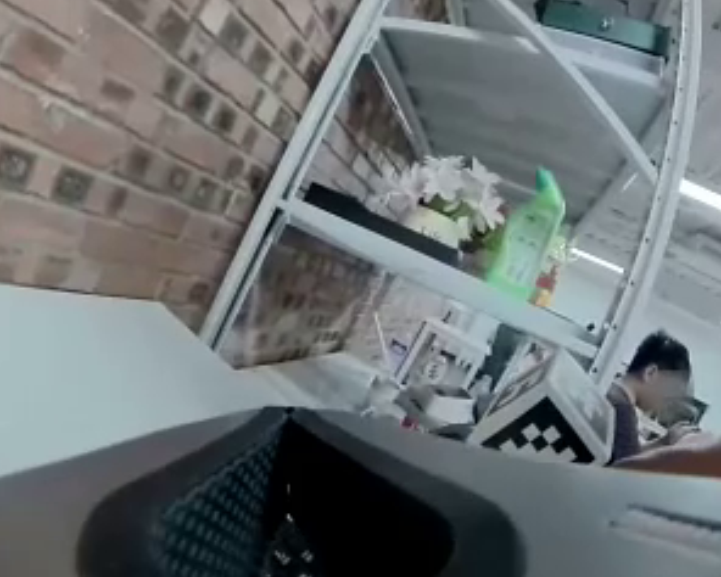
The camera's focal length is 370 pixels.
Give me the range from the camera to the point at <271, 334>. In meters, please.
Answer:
Roughly 0.986 meters.
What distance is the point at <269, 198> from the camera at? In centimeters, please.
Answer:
Roughly 62.6 centimeters.
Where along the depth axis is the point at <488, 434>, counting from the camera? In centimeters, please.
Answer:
Roughly 22.9 centimeters.
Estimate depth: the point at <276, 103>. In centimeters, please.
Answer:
Roughly 58.9 centimeters.
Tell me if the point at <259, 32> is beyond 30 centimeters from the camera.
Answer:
Yes.
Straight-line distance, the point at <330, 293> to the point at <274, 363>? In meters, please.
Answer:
Roughly 0.291 meters.
